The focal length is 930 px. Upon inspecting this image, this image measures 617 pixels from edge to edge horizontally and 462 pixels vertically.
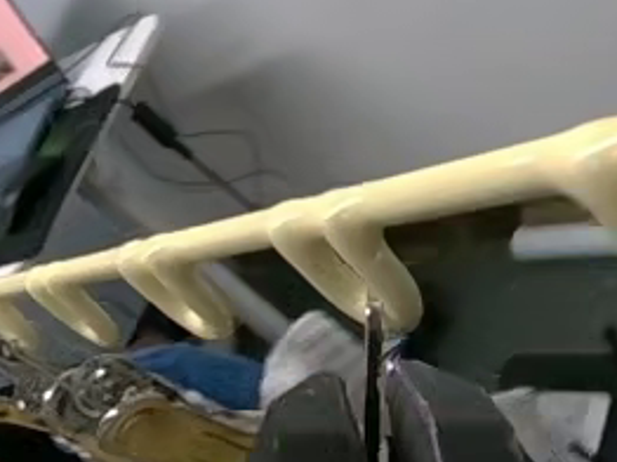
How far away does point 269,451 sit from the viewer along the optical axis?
0.077 meters

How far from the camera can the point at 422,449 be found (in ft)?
0.258

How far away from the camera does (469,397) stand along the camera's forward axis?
86 millimetres

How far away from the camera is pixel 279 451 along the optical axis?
0.252 feet
